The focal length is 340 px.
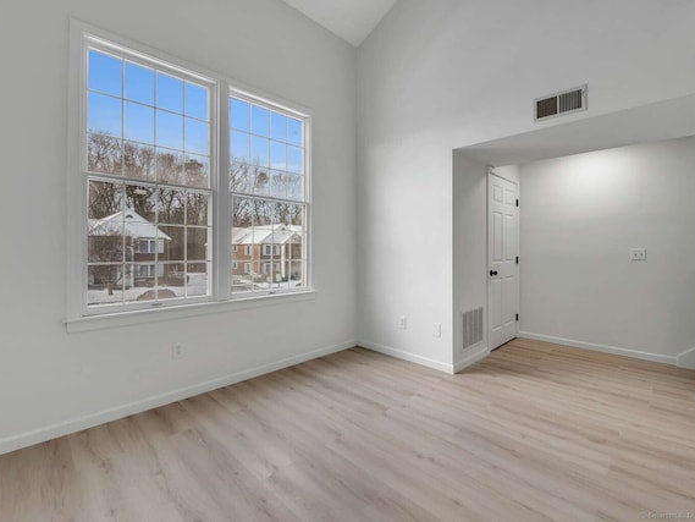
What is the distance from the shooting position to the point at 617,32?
8.47 ft

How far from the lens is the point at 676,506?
173cm

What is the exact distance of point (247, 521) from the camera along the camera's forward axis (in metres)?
1.59

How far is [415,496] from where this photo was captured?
1.77 m

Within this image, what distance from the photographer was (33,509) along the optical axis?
1625 millimetres

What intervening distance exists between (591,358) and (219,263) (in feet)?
13.8

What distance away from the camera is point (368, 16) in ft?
13.1

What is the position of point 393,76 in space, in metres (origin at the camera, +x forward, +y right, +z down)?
(3.96, 0.52, -2.11)

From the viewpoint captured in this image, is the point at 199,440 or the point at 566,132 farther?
the point at 566,132

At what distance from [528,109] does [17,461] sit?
4388mm

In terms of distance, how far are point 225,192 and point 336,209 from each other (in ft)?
4.77

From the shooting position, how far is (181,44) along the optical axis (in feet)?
9.26

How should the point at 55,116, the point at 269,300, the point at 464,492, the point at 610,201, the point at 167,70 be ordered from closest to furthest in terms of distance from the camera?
the point at 464,492
the point at 55,116
the point at 167,70
the point at 269,300
the point at 610,201

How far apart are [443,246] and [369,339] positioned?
1.53 metres

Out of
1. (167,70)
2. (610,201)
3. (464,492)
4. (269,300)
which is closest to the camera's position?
(464,492)

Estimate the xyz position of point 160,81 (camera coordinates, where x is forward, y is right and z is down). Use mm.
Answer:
(2784, -1549, -1483)

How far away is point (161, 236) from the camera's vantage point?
9.10 ft

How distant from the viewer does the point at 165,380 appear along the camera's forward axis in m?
2.75

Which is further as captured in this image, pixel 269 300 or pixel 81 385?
pixel 269 300

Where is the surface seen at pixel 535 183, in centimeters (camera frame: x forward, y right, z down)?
(476, 254, -104)

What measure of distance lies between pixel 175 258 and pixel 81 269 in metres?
0.67

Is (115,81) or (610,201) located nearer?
(115,81)

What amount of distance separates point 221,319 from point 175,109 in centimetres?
186
